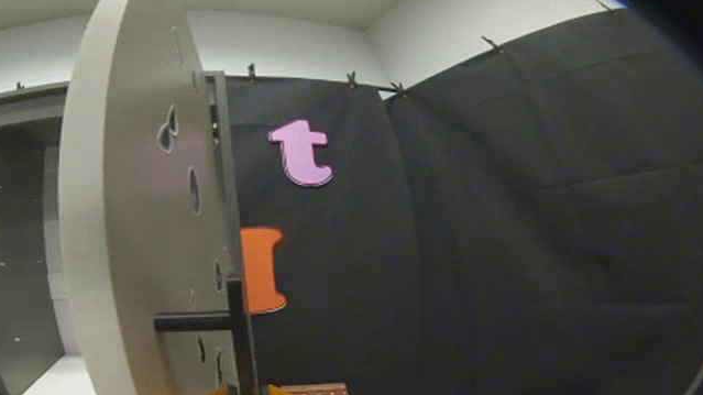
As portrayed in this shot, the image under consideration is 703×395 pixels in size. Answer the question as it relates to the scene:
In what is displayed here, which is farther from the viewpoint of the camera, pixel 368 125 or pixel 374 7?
pixel 374 7

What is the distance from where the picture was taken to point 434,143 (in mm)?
1273

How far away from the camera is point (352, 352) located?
1049 millimetres

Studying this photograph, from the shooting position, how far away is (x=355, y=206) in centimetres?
117.6

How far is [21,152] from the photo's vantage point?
0.454 m

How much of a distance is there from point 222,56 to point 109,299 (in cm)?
202.6

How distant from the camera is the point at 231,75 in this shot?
3.667 ft

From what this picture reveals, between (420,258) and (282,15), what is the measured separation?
194.1 centimetres

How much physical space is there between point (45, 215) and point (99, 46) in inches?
30.46

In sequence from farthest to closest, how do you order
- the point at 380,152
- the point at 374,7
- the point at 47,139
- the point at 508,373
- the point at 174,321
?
the point at 374,7 > the point at 380,152 > the point at 508,373 > the point at 47,139 > the point at 174,321

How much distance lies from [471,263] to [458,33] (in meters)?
1.367

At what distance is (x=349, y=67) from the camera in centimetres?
218.2

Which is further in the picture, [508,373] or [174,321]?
[508,373]

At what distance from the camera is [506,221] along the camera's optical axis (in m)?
1.057

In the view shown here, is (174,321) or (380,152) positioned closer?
(174,321)

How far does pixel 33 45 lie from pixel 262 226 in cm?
184.1

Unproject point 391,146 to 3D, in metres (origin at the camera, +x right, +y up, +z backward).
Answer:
(0.157, 0.217, -1.319)

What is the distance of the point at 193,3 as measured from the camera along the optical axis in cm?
172.8

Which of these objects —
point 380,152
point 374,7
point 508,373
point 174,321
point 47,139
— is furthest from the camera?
point 374,7

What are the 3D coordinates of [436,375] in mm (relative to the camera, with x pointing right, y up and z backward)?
(356, -692, -1103)

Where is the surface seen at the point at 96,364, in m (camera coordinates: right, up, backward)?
(-0.072, -0.055, -0.071)

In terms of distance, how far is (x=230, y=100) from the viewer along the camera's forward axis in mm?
1088

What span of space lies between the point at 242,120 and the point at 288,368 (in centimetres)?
91.1
